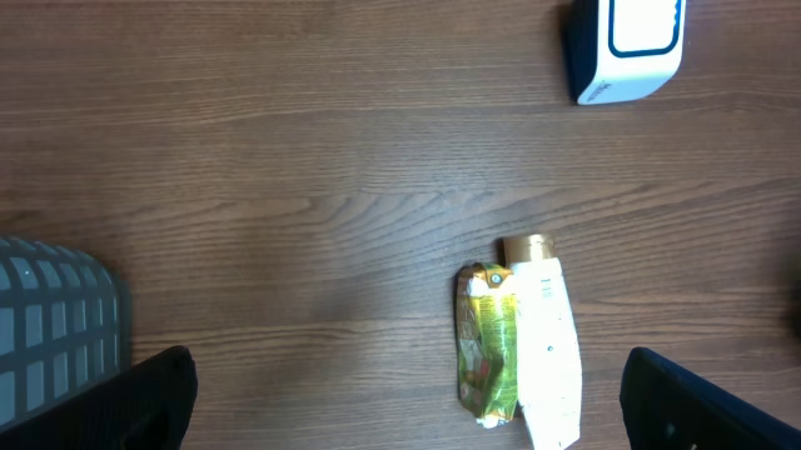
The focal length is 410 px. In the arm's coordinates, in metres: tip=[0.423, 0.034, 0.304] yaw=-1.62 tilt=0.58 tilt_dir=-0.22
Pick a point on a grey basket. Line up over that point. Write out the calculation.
Grey basket: at (65, 318)
Spot straight below the gripper: (365, 295)
Gap right in the image ≈ -0.212 m
Gap up in the image ≈ -0.011 m
Image right, in the arm's axes = (cos(yaw), sin(yaw)) = (cos(-1.62), sin(-1.62)) = (-0.049, -0.999)
Image up, in the arm's axes = (-sin(yaw), cos(yaw)) = (0.999, -0.049)
Move = gap right × image right + gap up × image up = -0.212 × (-0.049, -0.999) + (-0.011) × (0.999, -0.049) = (-0.001, 0.212) m
Target = tip + move = (0.423, 0.034) + (-0.001, 0.212) = (0.422, 0.246) m
Length of the move = √((-0.001)² + 0.212²) = 0.212 m
Lined up already (within 0.02 m)? 0.212 ≥ 0.02, so no
